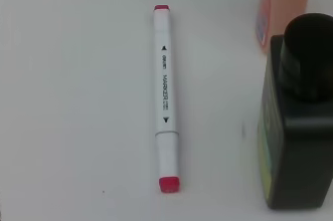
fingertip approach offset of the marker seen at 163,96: 11 inches
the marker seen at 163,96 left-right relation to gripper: Left
